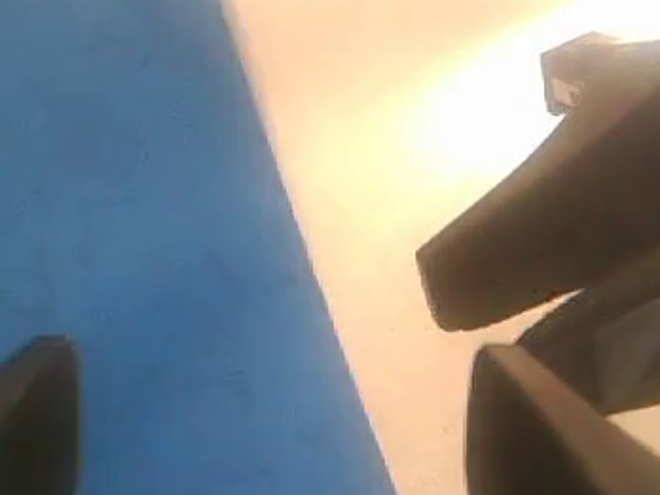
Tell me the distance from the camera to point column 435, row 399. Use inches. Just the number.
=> 10.8
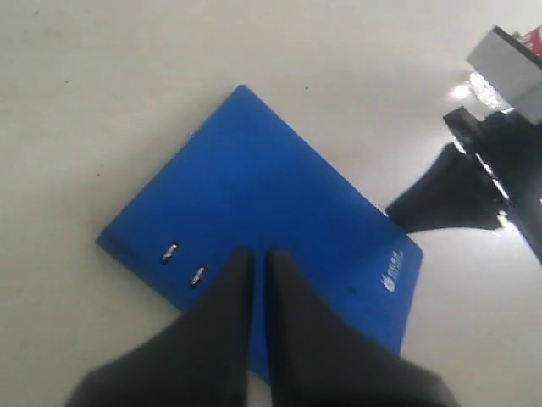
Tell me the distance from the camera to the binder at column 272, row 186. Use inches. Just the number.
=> 10.2
